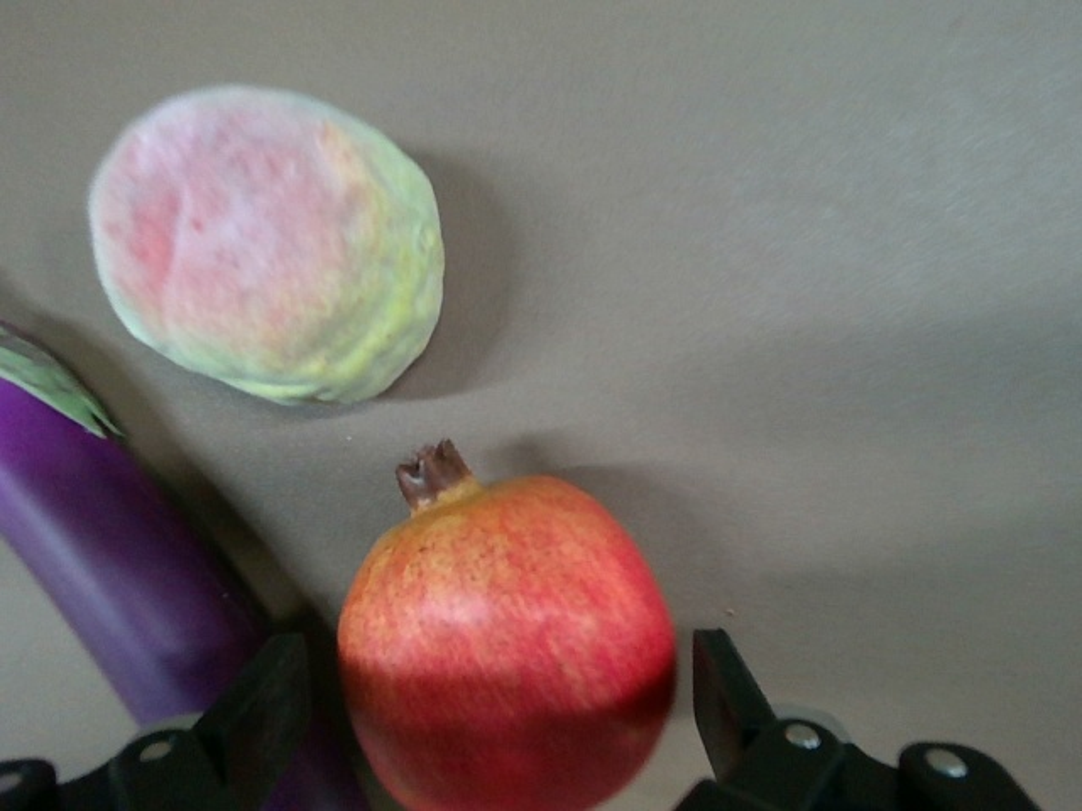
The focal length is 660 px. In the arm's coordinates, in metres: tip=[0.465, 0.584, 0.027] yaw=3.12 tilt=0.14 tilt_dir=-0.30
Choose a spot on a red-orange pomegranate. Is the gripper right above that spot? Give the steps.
Red-orange pomegranate: at (508, 624)
Going straight down, the gripper lands at: (501, 646)
Error right in the picture ≈ 0.009 m
Error up in the picture ≈ 0.023 m
Picture right, in the arm's axes = (cos(yaw), sin(yaw)) = (cos(3.12), sin(3.12)) = (-1.000, 0.022)
Picture up, in the arm's axes = (-sin(yaw), cos(yaw)) = (-0.022, -1.000)
Move = error right * picture right + error up * picture up = 0.009 * (-1.000, 0.022) + 0.023 * (-0.022, -1.000) = (-0.010, -0.023) m
New position = tip + move = (0.465, 0.584) + (-0.010, -0.023) = (0.455, 0.561) m
Distance to move = sqrt((-0.010)^2 + (-0.023)^2) = 0.025 m
Lined up (within 0.02 m)? 0.025 >= 0.02, so no
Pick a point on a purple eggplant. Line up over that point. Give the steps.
Purple eggplant: at (117, 560)
Going straight down, the gripper lands at: (501, 646)
Error right in the picture ≈ -0.093 m
Error up in the picture ≈ 0.024 m
Picture right, in the arm's axes = (cos(yaw), sin(yaw)) = (cos(3.12), sin(3.12)) = (-1.000, 0.022)
Picture up, in the arm's axes = (-sin(yaw), cos(yaw)) = (-0.022, -1.000)
Move = error right * picture right + error up * picture up = -0.093 * (-1.000, 0.022) + 0.024 * (-0.022, -1.000) = (0.092, -0.026) m
New position = tip + move = (0.465, 0.584) + (0.092, -0.026) = (0.557, 0.558) m
Distance to move = sqrt(0.092^2 + (-0.026)^2) = 0.096 m
Lined up before moving (within 0.02 m)? 0.096 >= 0.02, so no
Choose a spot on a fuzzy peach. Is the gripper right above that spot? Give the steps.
Fuzzy peach: at (269, 244)
Going straight down, the gripper lands at: (501, 646)
Error right in the picture ≈ -0.038 m
Error up in the picture ≈ 0.095 m
Picture right, in the arm's axes = (cos(yaw), sin(yaw)) = (cos(3.12), sin(3.12)) = (-1.000, 0.022)
Picture up, in the arm's axes = (-sin(yaw), cos(yaw)) = (-0.022, -1.000)
Move = error right * picture right + error up * picture up = -0.038 * (-1.000, 0.022) + 0.095 * (-0.022, -1.000) = (0.036, -0.096) m
New position = tip + move = (0.465, 0.584) + (0.036, -0.096) = (0.501, 0.488) m
Distance to move = sqrt(0.036^2 + (-0.096)^2) = 0.103 m
Lined up (within 0.02 m)? 0.103 >= 0.02, so no
